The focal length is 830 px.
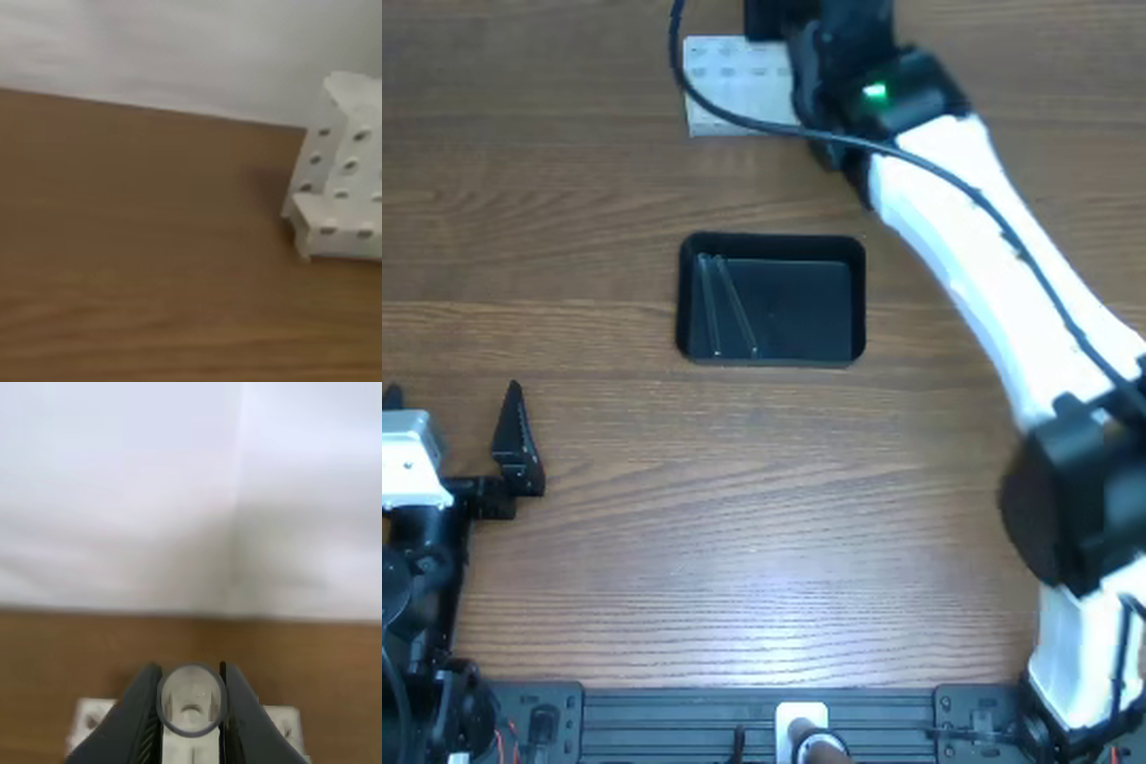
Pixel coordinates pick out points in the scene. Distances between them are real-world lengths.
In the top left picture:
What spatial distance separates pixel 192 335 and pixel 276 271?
87 mm

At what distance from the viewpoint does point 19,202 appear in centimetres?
48.4

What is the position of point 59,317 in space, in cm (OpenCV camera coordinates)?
(-6.5, 6.2, 39.9)

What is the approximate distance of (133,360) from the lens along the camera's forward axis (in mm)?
385

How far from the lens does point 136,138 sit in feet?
1.959

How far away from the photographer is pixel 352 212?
0.499 m

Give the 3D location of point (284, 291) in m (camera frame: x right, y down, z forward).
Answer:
(0.049, 0.056, 0.466)

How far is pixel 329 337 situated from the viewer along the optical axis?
0.437 metres

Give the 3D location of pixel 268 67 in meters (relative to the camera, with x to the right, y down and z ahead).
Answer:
(0.055, -0.092, 0.644)

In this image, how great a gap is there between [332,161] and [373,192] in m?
0.031

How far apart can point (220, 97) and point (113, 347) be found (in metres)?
0.305

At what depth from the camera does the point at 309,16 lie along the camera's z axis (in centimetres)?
63.1

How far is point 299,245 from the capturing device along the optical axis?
1.660 ft

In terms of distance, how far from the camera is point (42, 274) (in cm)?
42.8

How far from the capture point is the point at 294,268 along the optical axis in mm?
488
